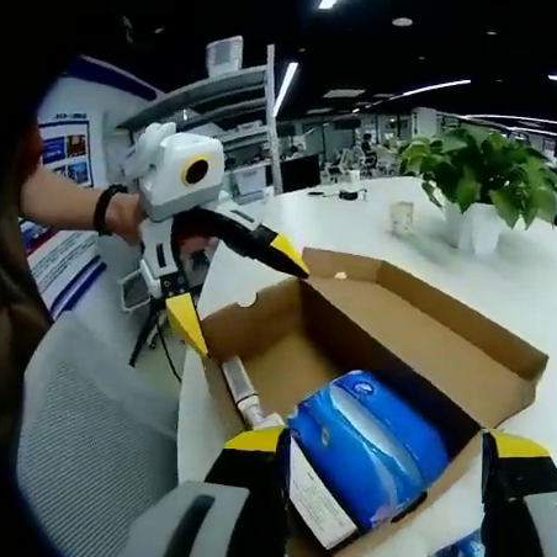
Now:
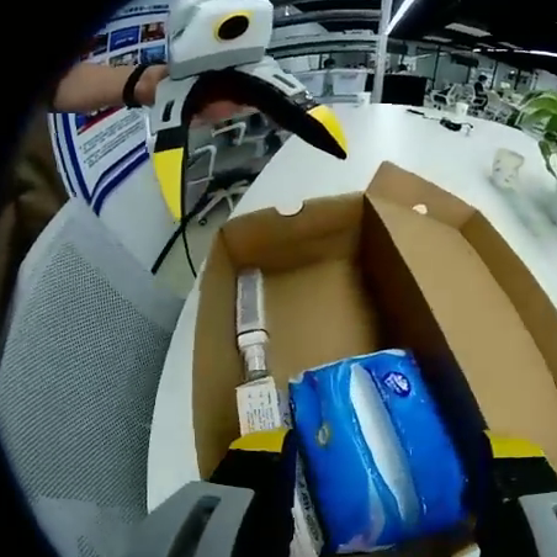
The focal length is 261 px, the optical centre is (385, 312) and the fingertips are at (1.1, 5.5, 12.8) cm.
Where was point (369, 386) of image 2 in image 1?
[344, 395]
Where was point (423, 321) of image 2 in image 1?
[369, 348]
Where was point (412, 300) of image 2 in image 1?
[357, 339]
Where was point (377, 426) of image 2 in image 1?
[360, 417]
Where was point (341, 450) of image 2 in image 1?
[342, 442]
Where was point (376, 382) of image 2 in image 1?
[348, 391]
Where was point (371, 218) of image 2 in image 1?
[308, 292]
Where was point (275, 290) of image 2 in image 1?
[252, 368]
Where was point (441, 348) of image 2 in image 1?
[388, 358]
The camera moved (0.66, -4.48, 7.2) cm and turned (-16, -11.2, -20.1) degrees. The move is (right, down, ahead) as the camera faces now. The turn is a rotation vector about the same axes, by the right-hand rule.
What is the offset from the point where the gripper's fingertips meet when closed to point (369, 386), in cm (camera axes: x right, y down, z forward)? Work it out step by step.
Same point in image 1: (344, 395)
Lens distortion: small
Without the rotation = (344, 395) rotated by (16, 11.2, 20.1) degrees = (383, 311)
Disparity in y = 311 - 386 = -75 px
Pixels from centre = 311 - 312 = -1 px
Depth = (focal length × move down - pixels from centre × move ahead) / disparity = (261 × (-4.48) - (-1) × 7.2) / (-75) = (-1169.28 - (-7.2)) / (-75) = -1162.08 / (-75) = 15.5 cm
Right of the camera = (x - centre x) × depth / focal length = (369 - 385) × 15.5 / 261 = -1.0 cm
Down from the camera = (y - centre y) × depth / focal length = (386 - 312) × 15.5 / 261 = 4.4 cm
Offset = (right, down, depth) - fingertips = (-1.0, 4.4, 15.5) - (1.1, 5.5, 12.8) = (-2.1, -1.1, 2.7) cm
Between the fingers? no
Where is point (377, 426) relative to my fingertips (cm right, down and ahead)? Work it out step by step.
Same point in image 1: (360, 417)
Lens distortion: small
Without the rotation = (360, 417) rotated by (16, 11.2, 20.1) degrees = (391, 335)
Disparity in y = 335 - 426 = -91 px
Pixels from centre = 335 - 312 = 23 px
Depth = (focal length × move down - pixels from centre × move ahead) / disparity = (261 × (-4.48) - 23 × 7.2) / (-91) = (-1169.28 - 165.6) / (-91) = -1334.88 / (-91) = 14.7 cm
Right of the camera ≈ -0.5 cm
Down from the camera ≈ 6.9 cm
Offset = (right, down, depth) - fingertips = (-0.5, 6.9, 14.7) - (1.1, 5.5, 12.8) = (-1.6, 1.4, 1.9) cm
Between the fingers? no
